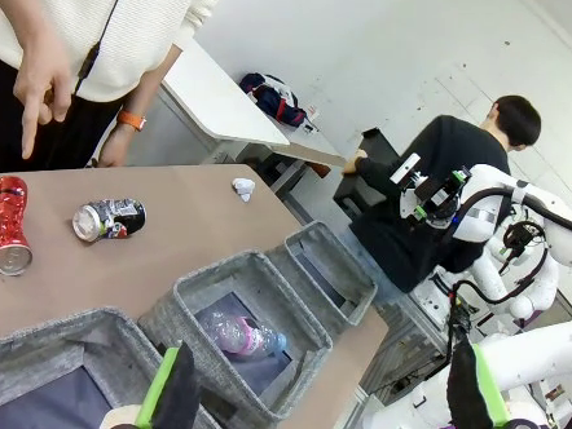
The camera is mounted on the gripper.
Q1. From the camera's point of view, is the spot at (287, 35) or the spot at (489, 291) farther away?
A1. the spot at (287, 35)

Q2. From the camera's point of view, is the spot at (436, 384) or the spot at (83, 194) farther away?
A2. the spot at (436, 384)

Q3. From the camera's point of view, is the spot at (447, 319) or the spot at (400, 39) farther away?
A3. the spot at (400, 39)

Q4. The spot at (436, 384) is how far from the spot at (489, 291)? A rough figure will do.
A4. roughly 1.1 metres

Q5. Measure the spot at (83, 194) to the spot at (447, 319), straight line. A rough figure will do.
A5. roughly 1.8 metres

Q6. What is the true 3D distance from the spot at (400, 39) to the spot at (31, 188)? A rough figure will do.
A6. roughly 3.6 metres

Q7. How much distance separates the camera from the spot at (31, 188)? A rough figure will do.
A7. roughly 0.6 metres

